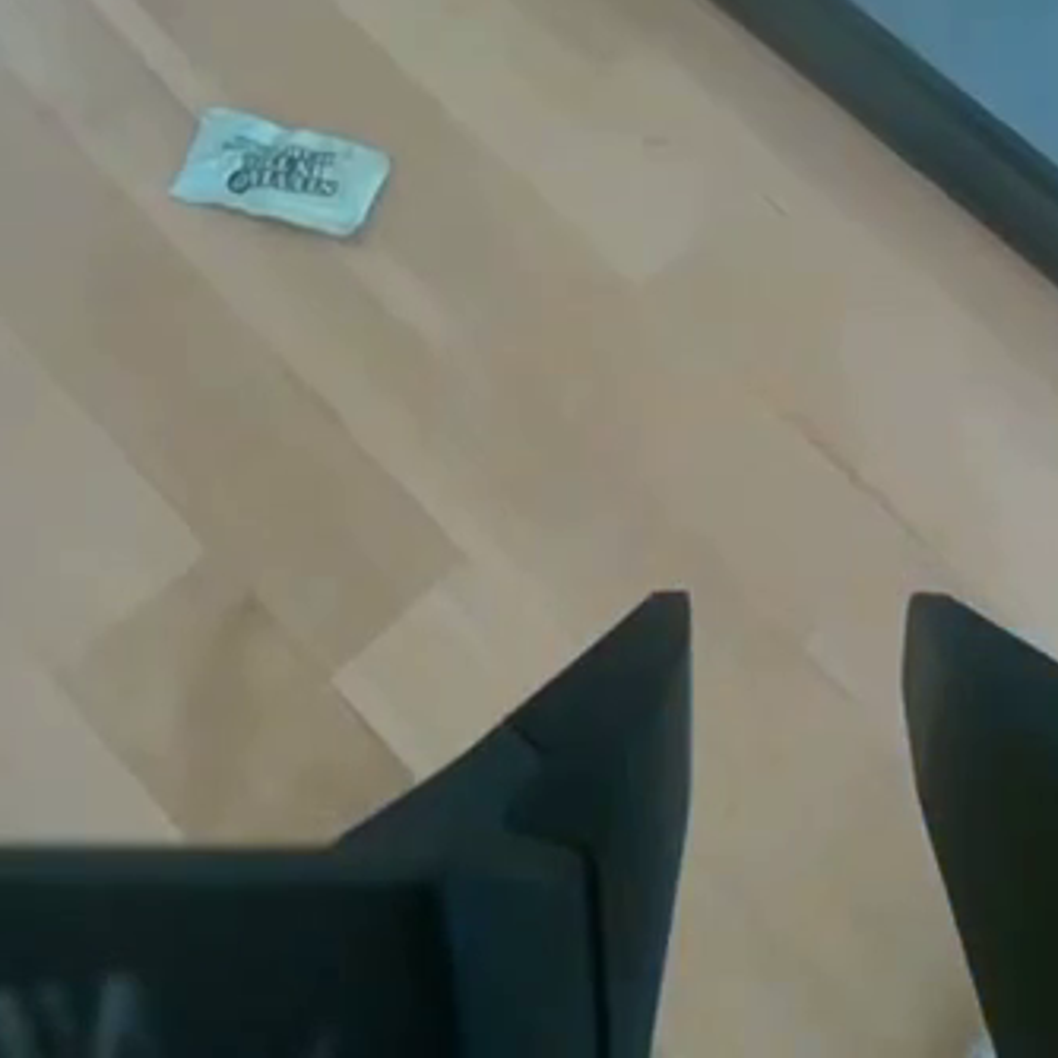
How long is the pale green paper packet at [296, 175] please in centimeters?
Probably 5.9 cm.

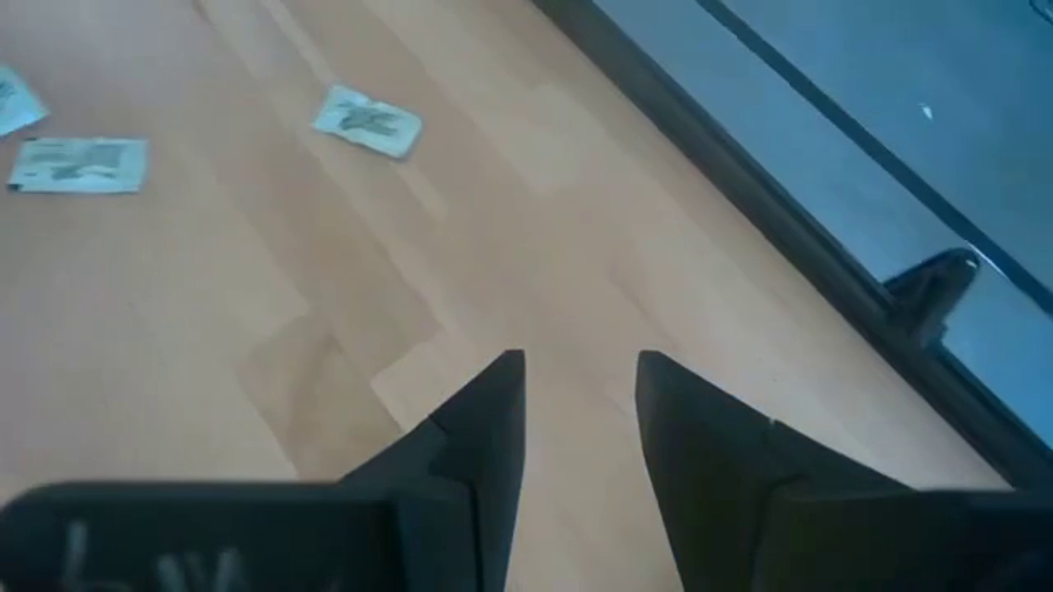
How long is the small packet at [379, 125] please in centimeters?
Probably 6.0 cm.

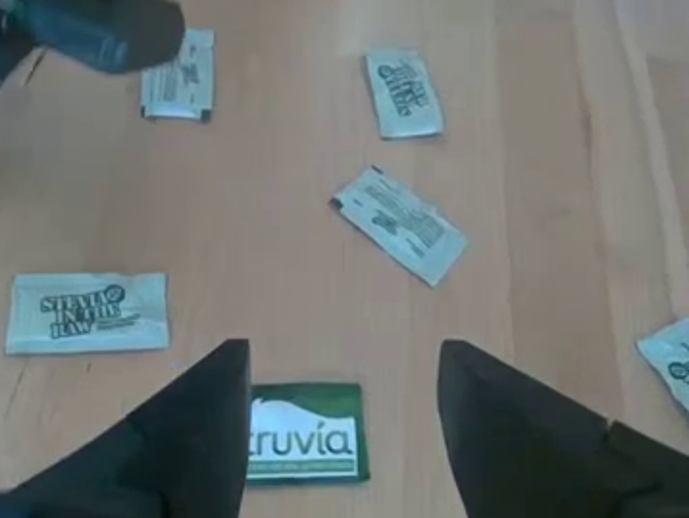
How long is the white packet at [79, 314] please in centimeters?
Probably 6.2 cm.

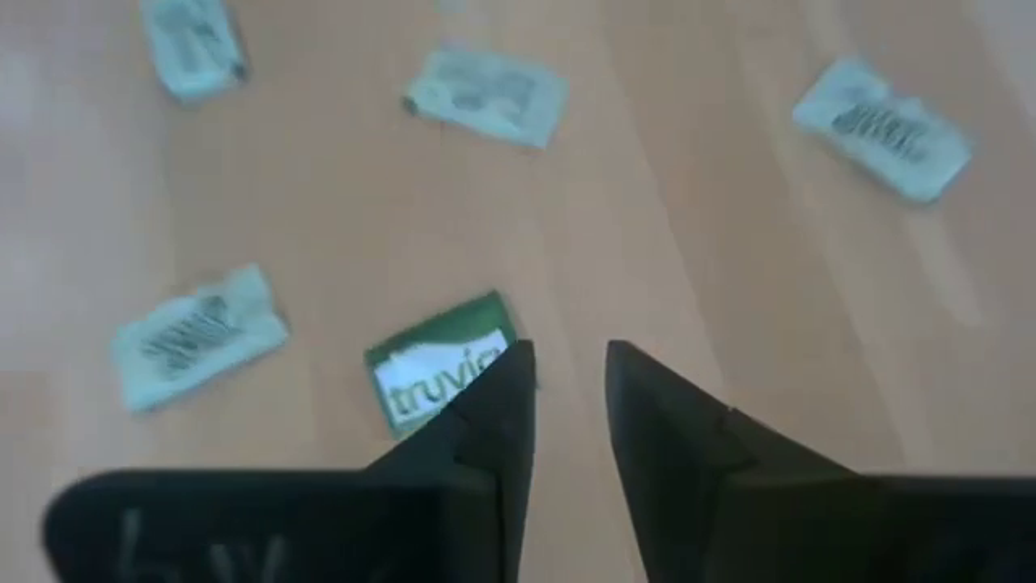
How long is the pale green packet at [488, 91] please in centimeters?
Probably 6.1 cm.

